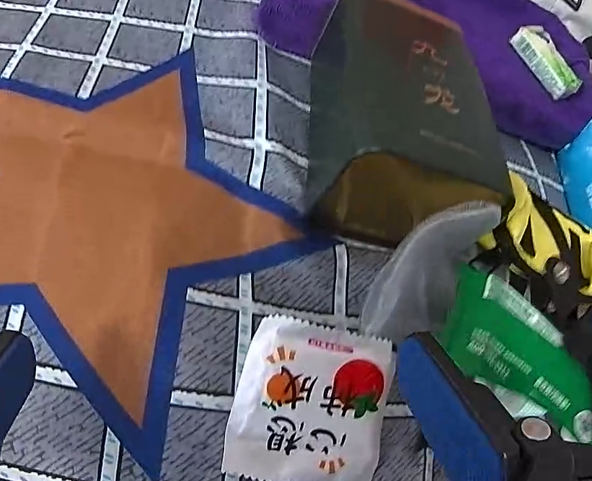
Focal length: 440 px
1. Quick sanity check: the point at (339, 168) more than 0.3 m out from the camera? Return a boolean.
false
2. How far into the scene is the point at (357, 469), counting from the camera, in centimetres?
about 15.8 cm
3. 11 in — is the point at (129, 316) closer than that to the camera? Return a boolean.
true
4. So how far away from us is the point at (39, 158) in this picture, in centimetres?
about 16.2 cm
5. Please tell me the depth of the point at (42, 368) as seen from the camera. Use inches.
about 5.2 in
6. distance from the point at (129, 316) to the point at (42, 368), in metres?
about 0.038 m
